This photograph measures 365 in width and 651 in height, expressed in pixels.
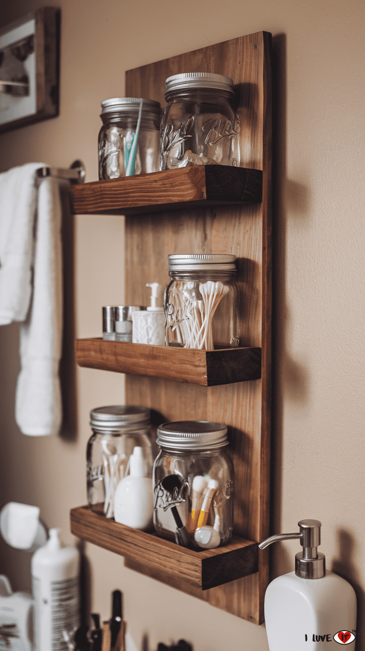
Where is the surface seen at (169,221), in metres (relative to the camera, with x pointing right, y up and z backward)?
(-0.02, 0.17, -1.01)

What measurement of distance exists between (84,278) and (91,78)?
390 mm

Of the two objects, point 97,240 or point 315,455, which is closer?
point 315,455

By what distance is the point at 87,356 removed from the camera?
102 centimetres

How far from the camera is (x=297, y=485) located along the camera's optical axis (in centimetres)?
85

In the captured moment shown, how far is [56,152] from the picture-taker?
4.38 ft

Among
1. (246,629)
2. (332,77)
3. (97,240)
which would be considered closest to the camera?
(332,77)

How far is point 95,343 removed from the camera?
993 millimetres

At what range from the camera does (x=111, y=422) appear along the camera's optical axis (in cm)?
102

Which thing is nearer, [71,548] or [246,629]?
[246,629]

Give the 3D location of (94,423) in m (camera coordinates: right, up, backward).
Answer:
(-0.15, -0.16, -1.04)

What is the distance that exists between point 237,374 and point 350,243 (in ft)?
0.72

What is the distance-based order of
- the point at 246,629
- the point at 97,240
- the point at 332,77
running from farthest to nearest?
the point at 97,240 → the point at 246,629 → the point at 332,77

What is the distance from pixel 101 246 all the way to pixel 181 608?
671 millimetres

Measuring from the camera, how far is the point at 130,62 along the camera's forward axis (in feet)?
3.64

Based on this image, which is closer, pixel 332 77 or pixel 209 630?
pixel 332 77

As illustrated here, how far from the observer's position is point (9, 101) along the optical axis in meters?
1.42

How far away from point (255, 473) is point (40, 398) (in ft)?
1.78

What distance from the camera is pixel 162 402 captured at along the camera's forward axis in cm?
105

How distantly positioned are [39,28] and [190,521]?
3.37 ft

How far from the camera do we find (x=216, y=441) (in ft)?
2.85

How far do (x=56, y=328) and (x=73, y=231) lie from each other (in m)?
0.21

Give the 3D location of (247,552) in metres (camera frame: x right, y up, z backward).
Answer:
(0.09, -0.31, -0.86)
